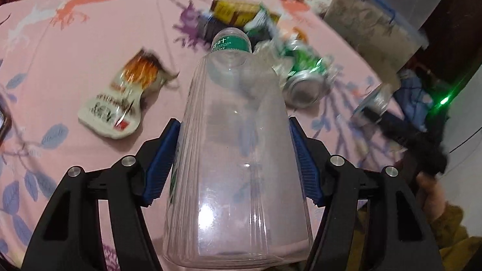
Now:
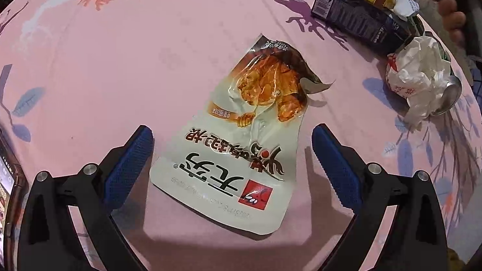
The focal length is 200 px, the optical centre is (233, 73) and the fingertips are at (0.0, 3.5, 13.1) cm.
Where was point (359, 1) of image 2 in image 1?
[223, 23]
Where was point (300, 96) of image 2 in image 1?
[157, 80]
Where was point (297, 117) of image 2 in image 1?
[152, 91]
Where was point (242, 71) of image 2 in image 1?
[128, 66]
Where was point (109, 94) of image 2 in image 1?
[64, 78]
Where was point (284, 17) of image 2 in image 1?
[173, 38]
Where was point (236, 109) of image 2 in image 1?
[122, 85]
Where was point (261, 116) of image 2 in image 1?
[130, 88]
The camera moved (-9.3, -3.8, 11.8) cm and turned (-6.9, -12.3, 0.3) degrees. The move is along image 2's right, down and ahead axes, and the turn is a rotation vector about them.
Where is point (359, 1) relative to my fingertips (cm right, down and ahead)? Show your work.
In image 1: (223, 23)
Lens distortion: too large to triangulate
Depth by eye ≈ 18.0 cm
Right of the camera ≈ 14.1 cm
Down from the camera ≈ -8.1 cm
Offset = (right, down, depth) − fingertips = (14.1, -8.1, 18.0) − (0.0, 3.5, 13.1) = (14.1, -11.6, 4.9) cm
If I closed now, would that point be between the fingertips? no
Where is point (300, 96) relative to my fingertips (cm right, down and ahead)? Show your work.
In image 1: (157, 80)
Lens distortion: too large to triangulate
Depth by eye ≈ 13.9 cm
Right of the camera ≈ 4.9 cm
Down from the camera ≈ 1.7 cm
Offset = (right, down, depth) − fingertips = (4.9, 1.7, 13.9) − (0.0, 3.5, 13.1) = (4.9, -1.8, 0.8) cm
If I closed now, would that point be between the fingertips? maybe
